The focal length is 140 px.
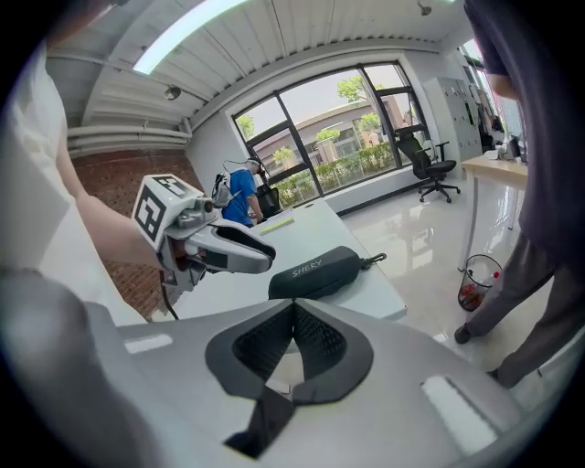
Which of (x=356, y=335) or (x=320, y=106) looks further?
(x=320, y=106)

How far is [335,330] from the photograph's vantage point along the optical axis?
0.210 ft

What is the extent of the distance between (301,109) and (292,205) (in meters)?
1.867

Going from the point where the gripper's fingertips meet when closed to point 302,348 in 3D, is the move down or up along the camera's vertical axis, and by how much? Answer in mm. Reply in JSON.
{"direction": "down", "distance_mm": 35}

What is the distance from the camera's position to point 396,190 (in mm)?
2054

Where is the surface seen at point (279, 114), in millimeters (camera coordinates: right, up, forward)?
(-261, 2194, 2116)

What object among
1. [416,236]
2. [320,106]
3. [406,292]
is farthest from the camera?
[320,106]

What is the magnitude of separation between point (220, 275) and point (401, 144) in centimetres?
270.2

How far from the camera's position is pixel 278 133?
228.0 centimetres

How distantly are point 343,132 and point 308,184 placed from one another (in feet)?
3.962

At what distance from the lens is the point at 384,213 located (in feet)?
5.944

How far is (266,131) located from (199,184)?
5.532 ft

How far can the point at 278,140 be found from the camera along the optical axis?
2336 mm

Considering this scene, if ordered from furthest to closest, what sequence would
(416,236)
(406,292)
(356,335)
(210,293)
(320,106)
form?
(320,106) → (416,236) → (406,292) → (210,293) → (356,335)

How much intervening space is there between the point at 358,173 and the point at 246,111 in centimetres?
251.3

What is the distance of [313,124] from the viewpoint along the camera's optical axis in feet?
7.153

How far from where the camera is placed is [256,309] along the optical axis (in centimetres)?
8.1

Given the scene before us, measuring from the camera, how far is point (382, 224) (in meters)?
1.623

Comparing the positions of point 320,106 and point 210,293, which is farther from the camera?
point 320,106

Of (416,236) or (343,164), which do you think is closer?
(416,236)

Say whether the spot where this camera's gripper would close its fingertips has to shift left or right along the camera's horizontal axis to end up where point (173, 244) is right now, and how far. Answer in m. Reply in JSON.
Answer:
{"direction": "left", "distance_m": 0.133}

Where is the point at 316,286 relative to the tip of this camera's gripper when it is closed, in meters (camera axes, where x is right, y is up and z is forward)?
(0.045, -0.035, 0.107)

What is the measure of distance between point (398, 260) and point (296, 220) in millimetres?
1072

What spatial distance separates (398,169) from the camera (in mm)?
2092

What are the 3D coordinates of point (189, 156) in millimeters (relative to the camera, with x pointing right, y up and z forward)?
(-2134, 1560, 2250)

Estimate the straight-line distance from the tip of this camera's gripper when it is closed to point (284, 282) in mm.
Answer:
120

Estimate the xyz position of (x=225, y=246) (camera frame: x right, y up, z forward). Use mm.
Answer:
(-76, -16, 146)
